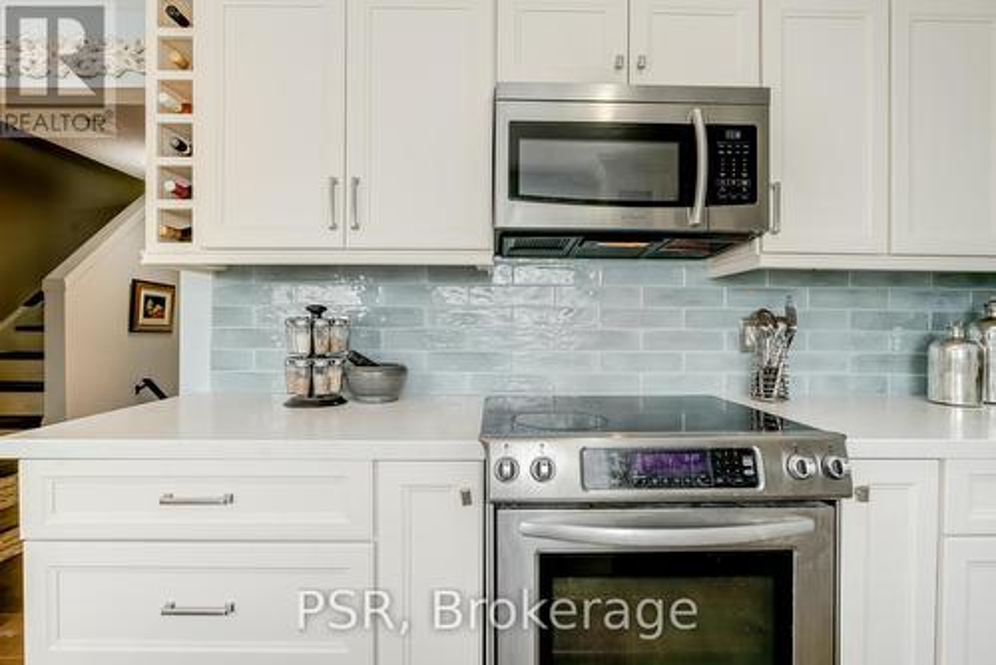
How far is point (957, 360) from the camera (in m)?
1.88
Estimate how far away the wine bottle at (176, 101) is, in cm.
181.1
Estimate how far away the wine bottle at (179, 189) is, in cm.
180.6
